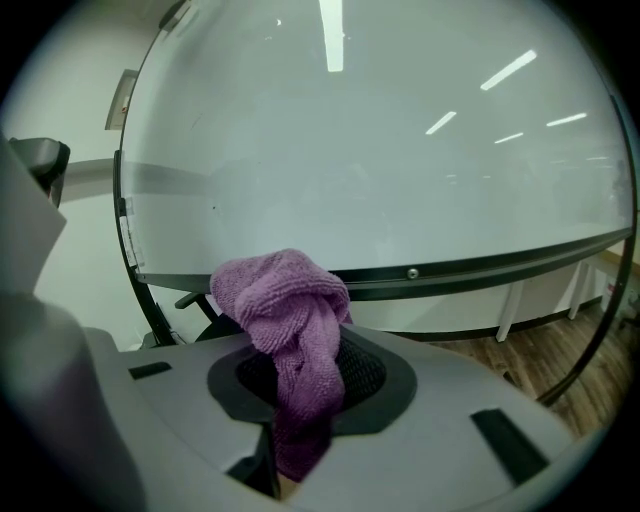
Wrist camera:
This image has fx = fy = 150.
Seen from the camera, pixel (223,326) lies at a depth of sixty-two centimetres.
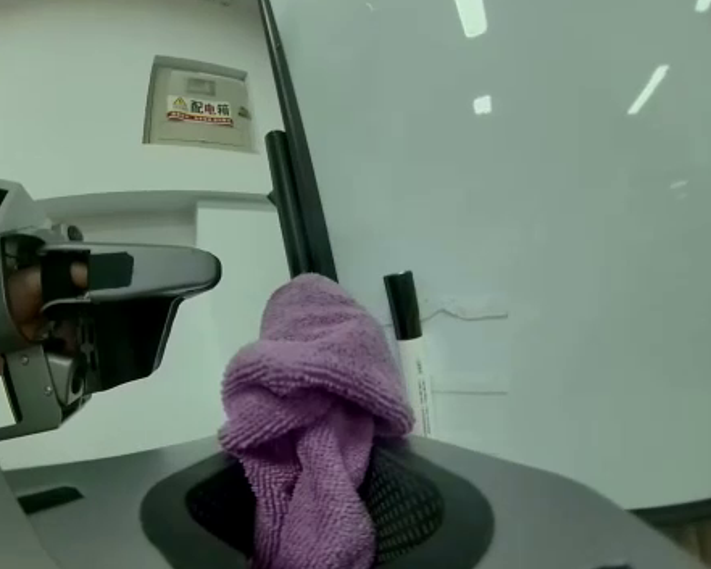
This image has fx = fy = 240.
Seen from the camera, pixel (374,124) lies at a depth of fifteen centimetres.
